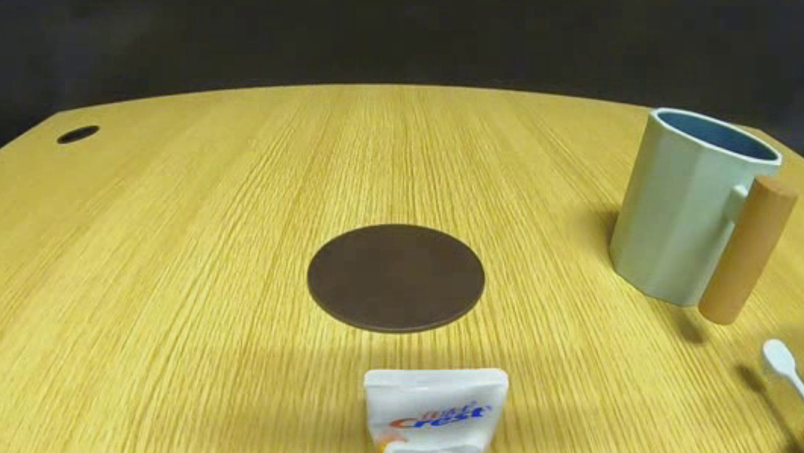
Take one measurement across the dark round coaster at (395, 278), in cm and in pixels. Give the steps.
Physical size ~ 9.6 cm
Edge pixels: (308, 278), (485, 278)
Size in pixels = 485 - 308 = 177 px
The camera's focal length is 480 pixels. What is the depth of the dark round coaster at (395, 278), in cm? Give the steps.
Distance from the camera = focal length * physical size / size in pixels = 480 * 9.6 / 177 = 26.0 cm
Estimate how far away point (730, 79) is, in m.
0.592
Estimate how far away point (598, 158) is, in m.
0.438
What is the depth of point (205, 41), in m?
0.509
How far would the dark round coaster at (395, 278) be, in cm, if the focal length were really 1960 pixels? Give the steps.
Distance from the camera = focal length * physical size / size in pixels = 1960 * 9.6 / 177 = 106.3 cm
